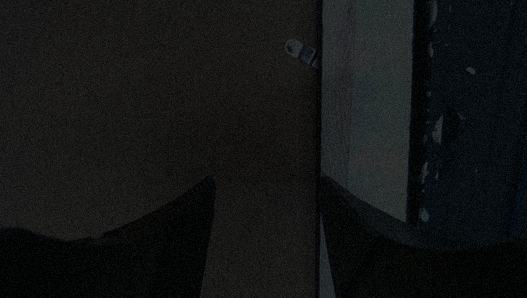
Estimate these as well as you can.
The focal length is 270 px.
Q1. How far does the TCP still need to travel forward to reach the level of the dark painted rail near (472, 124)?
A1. About 0.032m.

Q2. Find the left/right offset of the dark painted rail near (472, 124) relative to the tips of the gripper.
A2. 0.122m right.

